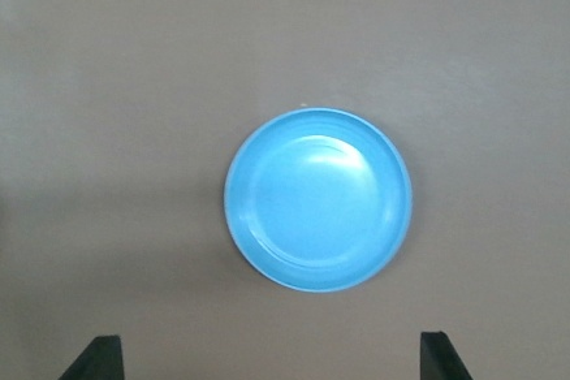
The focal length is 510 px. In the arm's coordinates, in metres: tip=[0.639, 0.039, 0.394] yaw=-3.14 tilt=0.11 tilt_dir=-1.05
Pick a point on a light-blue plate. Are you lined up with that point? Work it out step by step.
Light-blue plate: at (318, 194)
Where the gripper would land: (312, 205)
Offset right in the picture ≈ 0.007 m
Offset up in the picture ≈ 0.013 m
Picture right, in the arm's axes = (cos(yaw), sin(yaw)) = (cos(-3.14), sin(-3.14)) = (-1.000, -0.002)
Picture up, in the arm's axes = (-sin(yaw), cos(yaw)) = (0.002, -1.000)
Move = offset right × picture right + offset up × picture up = 0.007 × (-1.000, -0.002) + 0.013 × (0.002, -1.000) = (-0.007, -0.013) m
New position = tip + move = (0.639, 0.039) + (-0.007, -0.013) = (0.632, 0.026) m
Distance to move = √((-0.007)² + (-0.013)²) = 0.015 m
Lined up (within 0.02 m)? 0.015 < 0.02, so yes
